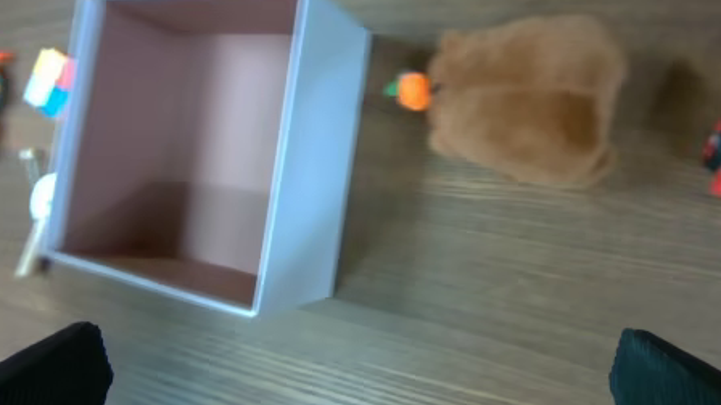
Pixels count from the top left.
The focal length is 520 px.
[INFO] sideways alignment to the brown plush: 7.7 centimeters to the right
[INFO] forward gap from the fingertips along the tool axis to the brown plush: 16.6 centimeters
[INFO] wrist frame vert delta from the gripper's centerline to the brown plush: 0.7 centimeters up
